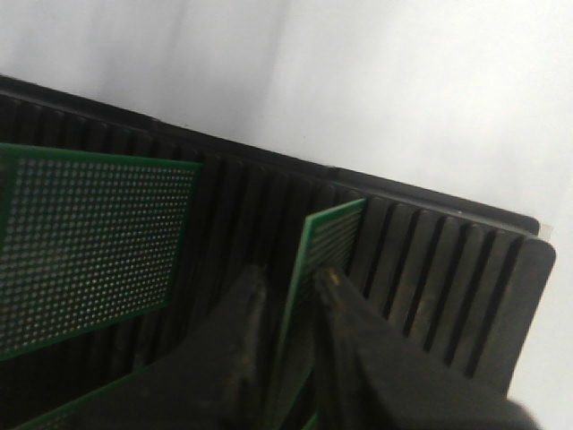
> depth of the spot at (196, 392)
2.4 in
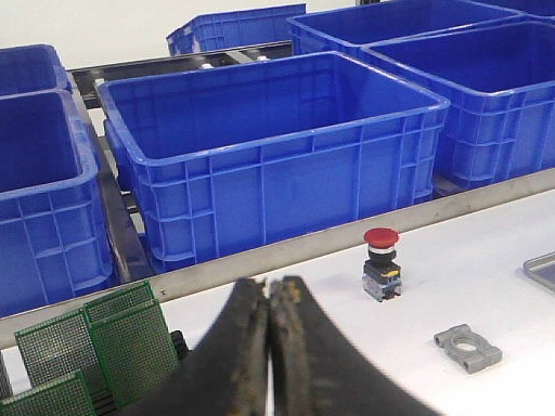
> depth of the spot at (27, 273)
22.6 in
